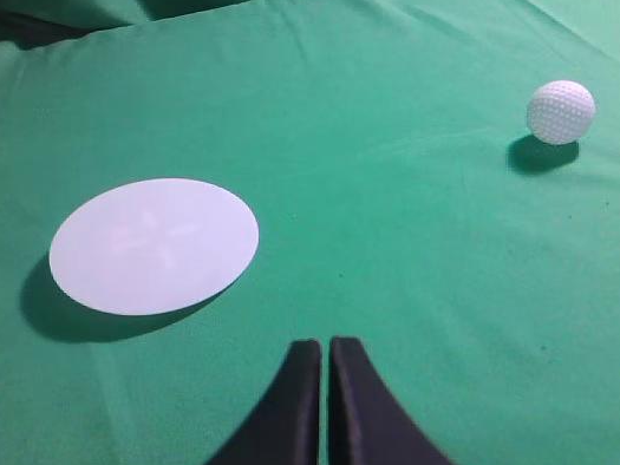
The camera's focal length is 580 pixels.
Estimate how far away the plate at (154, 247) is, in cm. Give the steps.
Physical size ≈ 11.8 cm
Edges: (50, 261), (259, 231)
Size in pixels = √((259 - 50)² + (261 - 231)²) = 211 px
Distance from the camera = focal length × physical size / size in pixels = 580 × 11.8 / 211 = 32.4 cm
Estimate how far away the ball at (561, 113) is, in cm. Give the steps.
Physical size ≈ 4.0 cm
Edges: (561, 80), (561, 145)
Size in pixels = 145 - 80 = 65 px
Distance from the camera = focal length × physical size / size in pixels = 580 × 4.0 / 65 = 35.7 cm
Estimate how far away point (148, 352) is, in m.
0.290
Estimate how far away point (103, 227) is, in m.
0.352
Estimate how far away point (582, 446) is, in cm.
22.7
